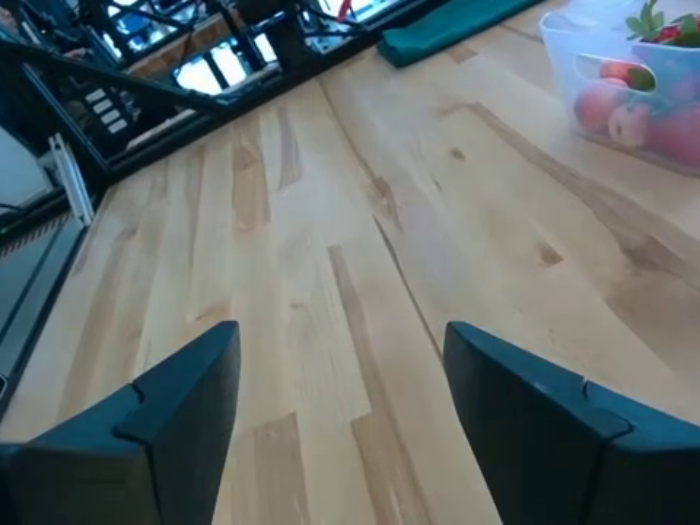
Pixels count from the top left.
**Question:** Measure how far the point at (565, 481) and the point at (489, 325) are from each other. Use centimetres. A rough figure will do.
**Answer:** Approximately 20 cm.

**Question:** Could you estimate how much farther the point at (261, 409) is from the camera than the point at (565, 481)? Use centimetres. A rough figure will do.
**Answer:** by 22 cm

**Question:** Quick one: depth of the point at (489, 325)? Use centimetres. A rough figure will do.
**Answer:** About 27 cm.

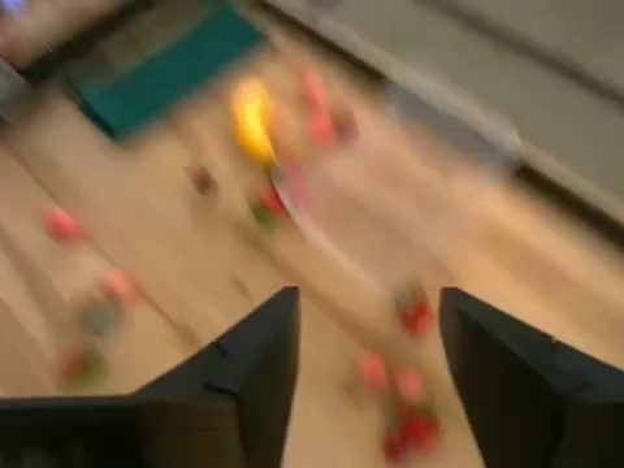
**Question:** Measure how far the point at (407, 368) and the point at (312, 170) are from each other. Use centimetres. A rough figure will do.
**Answer:** Approximately 22 cm.

**Question:** Could you estimate how much farther the point at (50, 207) is from the camera than the point at (316, 442)? Use centimetres. A rough figure will do.
**Answer:** by 12 cm

**Question:** Quick one: depth of the point at (407, 368)? Use centimetres. A rough figure will do.
**Answer:** About 37 cm.

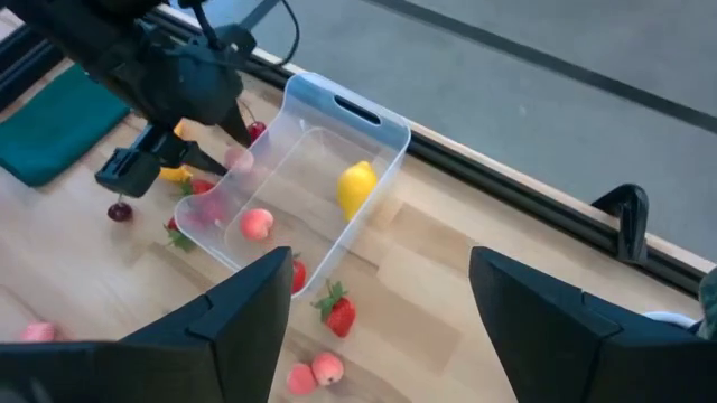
**Question:** Measure how far the point at (434, 18) and the point at (536, 280) are from each other. Use centimetres. A rough figure will do.
**Answer:** Approximately 171 cm.

**Question:** Could you estimate how much farther the point at (651, 47) is from the camera than the point at (614, 274)? Use centimetres. A rough figure will do.
**Answer:** by 110 cm

**Question:** Quick one: depth of the point at (515, 167)? Use centimetres. A rough figure will do.
**Answer:** About 125 cm.

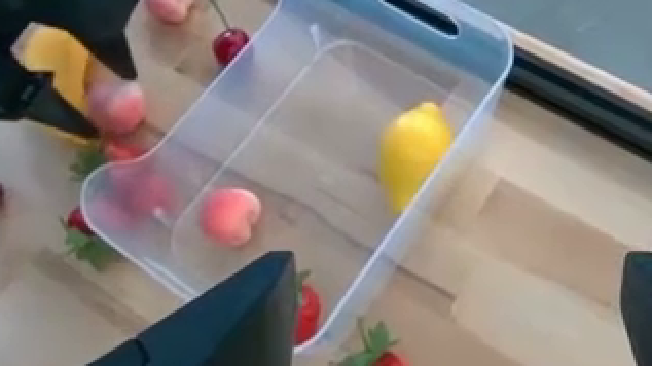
**Question:** Measure how far the point at (363, 5) and the point at (243, 356) are from each other. Use centimetres. A rough figure will do.
**Answer:** Approximately 35 cm.

**Question:** Could you estimate how much farther the point at (323, 157) is from the camera than the point at (66, 9)? Use centimetres. A rough figure will do.
**Answer:** by 8 cm

**Question:** Quick one: depth of the point at (103, 128)? Use centimetres. A rough figure will do.
**Answer:** About 43 cm.

